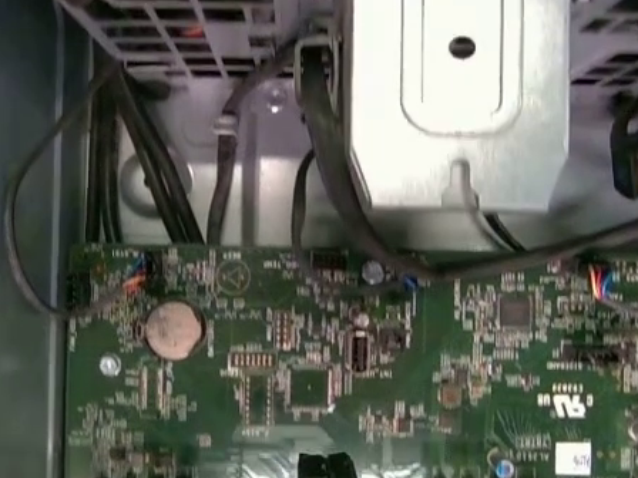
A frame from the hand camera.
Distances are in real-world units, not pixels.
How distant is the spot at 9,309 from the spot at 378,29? About 13.3 cm.
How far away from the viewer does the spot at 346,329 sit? About 20.5 cm.
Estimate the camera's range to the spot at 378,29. About 12.4 cm.
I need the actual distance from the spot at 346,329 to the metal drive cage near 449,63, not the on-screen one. About 10.9 cm.
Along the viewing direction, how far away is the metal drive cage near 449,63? About 12.4 cm.
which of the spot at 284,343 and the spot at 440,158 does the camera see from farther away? The spot at 284,343.
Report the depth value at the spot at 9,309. About 16.5 cm.
